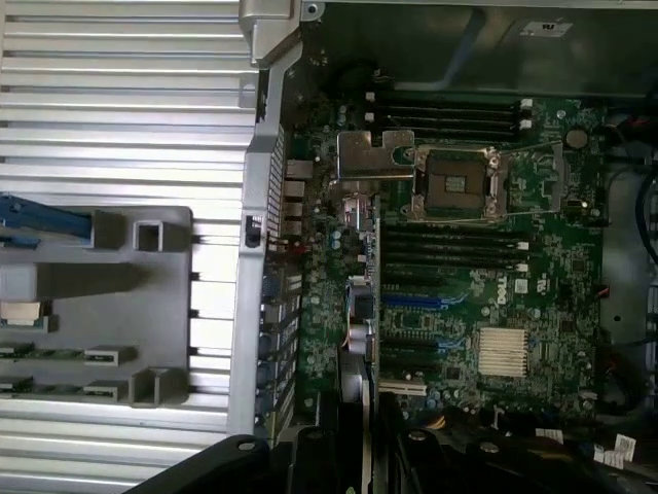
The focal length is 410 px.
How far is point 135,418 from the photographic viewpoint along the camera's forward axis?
1.383 feet

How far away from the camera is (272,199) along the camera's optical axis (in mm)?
271

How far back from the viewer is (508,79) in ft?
1.21

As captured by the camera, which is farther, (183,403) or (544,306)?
(183,403)

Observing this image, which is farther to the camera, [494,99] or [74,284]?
[494,99]

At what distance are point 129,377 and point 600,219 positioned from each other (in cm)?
49.5

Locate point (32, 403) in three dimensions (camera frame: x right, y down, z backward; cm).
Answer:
(-32.0, 16.4, -43.3)

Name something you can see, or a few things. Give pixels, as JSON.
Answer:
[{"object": "gpu", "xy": [356, 411]}]

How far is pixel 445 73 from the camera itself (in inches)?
14.42

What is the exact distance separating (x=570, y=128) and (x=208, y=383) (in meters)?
0.44

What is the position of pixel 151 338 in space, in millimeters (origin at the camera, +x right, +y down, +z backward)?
(-183, 90, -419)

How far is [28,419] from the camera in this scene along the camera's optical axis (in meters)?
0.43

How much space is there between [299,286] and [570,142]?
0.964ft

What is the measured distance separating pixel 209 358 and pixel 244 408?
18.7 centimetres

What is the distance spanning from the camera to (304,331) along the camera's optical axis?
1.314 feet

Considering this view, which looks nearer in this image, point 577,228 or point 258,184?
point 258,184

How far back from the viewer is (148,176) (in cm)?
43.2

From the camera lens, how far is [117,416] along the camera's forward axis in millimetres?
423
